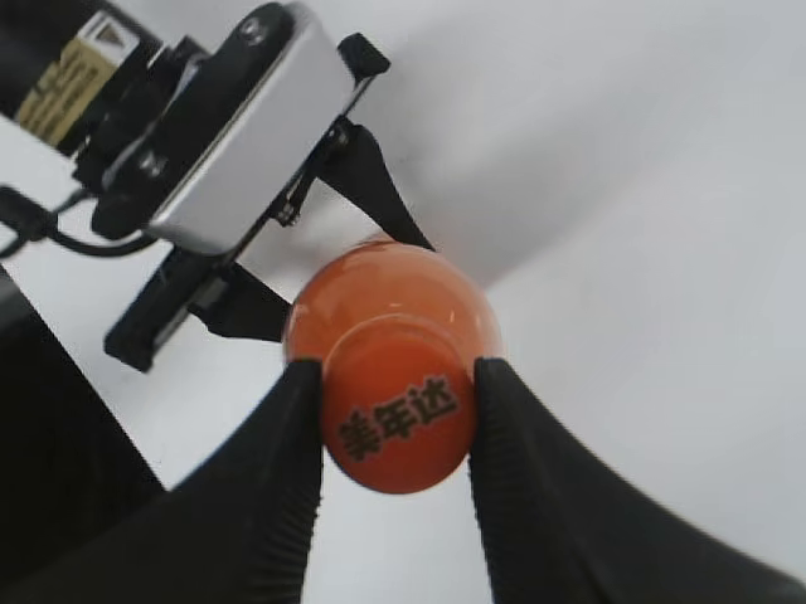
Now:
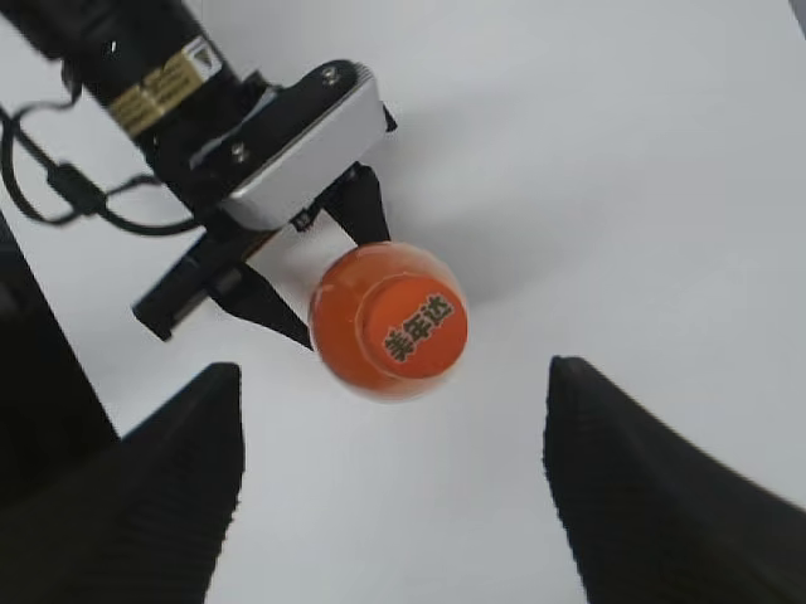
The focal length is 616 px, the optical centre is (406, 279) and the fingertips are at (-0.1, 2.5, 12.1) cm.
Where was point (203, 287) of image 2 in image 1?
[183, 304]
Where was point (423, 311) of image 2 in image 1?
[412, 397]
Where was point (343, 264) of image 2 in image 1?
[323, 279]
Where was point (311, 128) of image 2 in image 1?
[241, 113]
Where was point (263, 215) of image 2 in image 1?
[206, 239]
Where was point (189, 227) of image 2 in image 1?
[146, 243]
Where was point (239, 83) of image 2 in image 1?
[170, 55]
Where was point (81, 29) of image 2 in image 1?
out of view
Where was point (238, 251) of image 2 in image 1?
[207, 264]
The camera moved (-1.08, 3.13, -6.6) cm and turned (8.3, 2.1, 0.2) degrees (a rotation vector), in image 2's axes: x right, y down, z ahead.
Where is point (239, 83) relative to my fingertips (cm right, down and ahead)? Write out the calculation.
Same point in image 1: (170, 55)
Lens distortion: small
Corrected for the turn = (170, 55) rotated by (-8.3, -2.1, -0.2) degrees = (153, 150)
Shift in x = 153 − 239 = -86 px
Pixels from centre = 153 − 406 = -253 px
Depth = (focal length × move right − pixels from centre × move ahead) ÷ shift = (616 × (-1.08) − (-253) × (-6.6)) ÷ (-86) = (-665.28 − 1669.8) ÷ (-86) = -2335.08 ÷ (-86) = 27.2 cm
Right of the camera = (x − centre x) × depth ÷ focal length = (239 − 406) × 27.2 ÷ 616 = -7.4 cm
Down from the camera = (y − centre y) × depth ÷ focal length = (83 − 279) × 27.2 ÷ 616 = -8.7 cm
Offset = (right, down, depth) − fingertips = (-7.4, -8.7, 27.2) − (-0.1, 2.5, 12.1) = (-7.3, -11.2, 15.1) cm
Between the fingers? no
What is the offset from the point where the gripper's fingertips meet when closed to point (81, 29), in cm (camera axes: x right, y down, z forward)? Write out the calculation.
Same point in image 1: out of view, so can't triangulate
Depth by eye ≈ 24.7 cm
Right of the camera ≈ -12.9 cm
Down from the camera ≈ -9.9 cm
Offset = (right, down, depth) − fingertips = (-12.9, -9.9, 24.7) − (-0.1, 2.5, 12.1) = (-12.8, -12.4, 12.6) cm
Between the fingers? no
